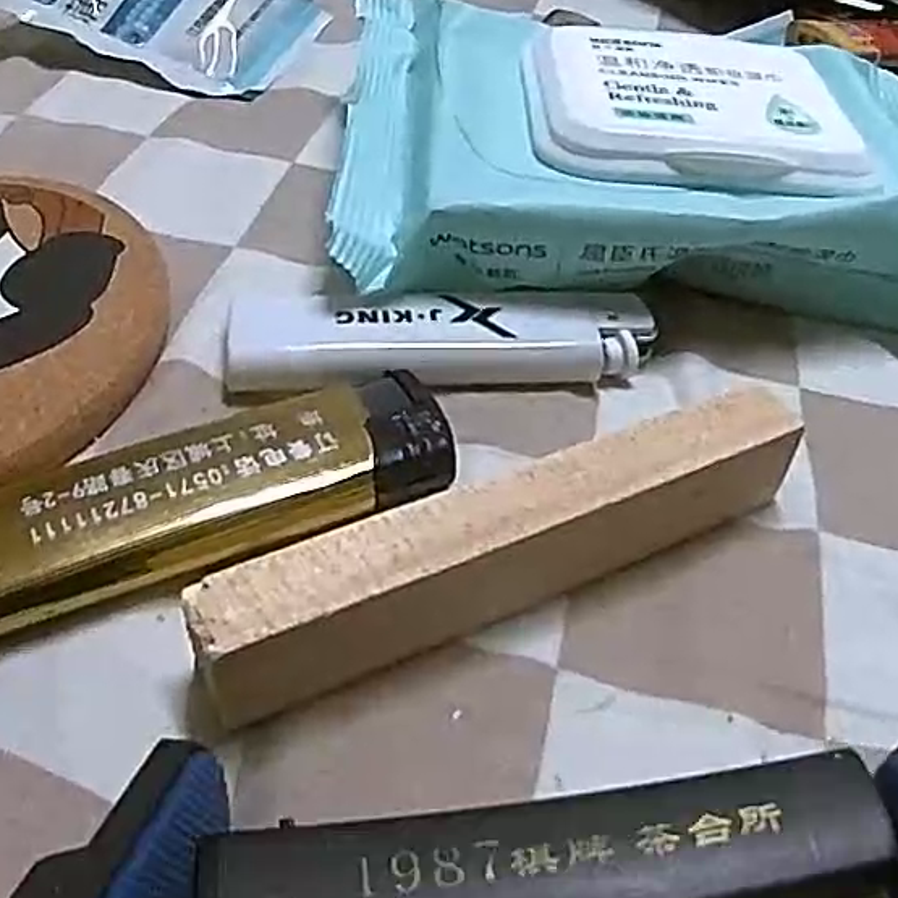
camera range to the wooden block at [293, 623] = 11.4 cm
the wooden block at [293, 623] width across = 1.9 cm
